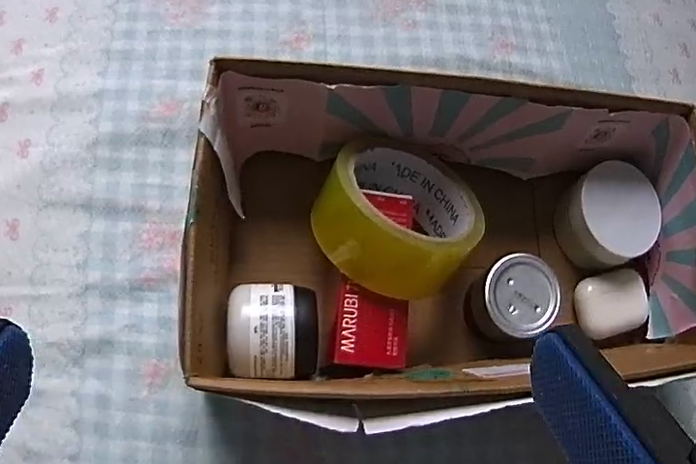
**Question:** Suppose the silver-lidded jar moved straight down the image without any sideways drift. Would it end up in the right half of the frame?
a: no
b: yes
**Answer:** b

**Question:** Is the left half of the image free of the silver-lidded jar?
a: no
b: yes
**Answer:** b

